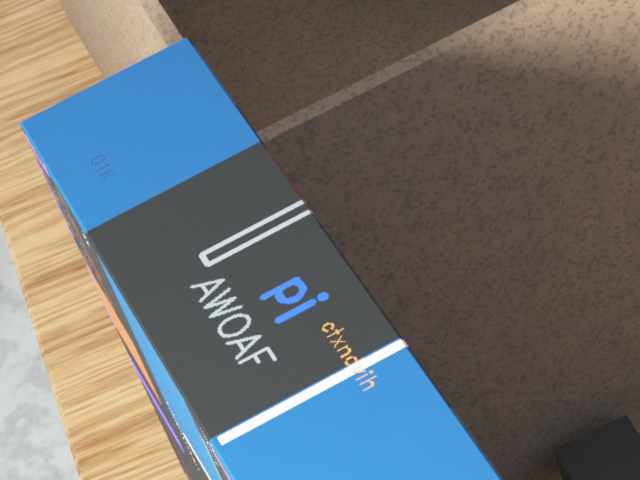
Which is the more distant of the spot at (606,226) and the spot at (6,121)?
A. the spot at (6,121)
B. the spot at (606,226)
A
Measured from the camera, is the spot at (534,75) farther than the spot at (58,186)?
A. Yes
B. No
A
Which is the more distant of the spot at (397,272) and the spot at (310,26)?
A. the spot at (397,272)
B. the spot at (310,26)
B
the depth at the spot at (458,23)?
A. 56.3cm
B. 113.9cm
B
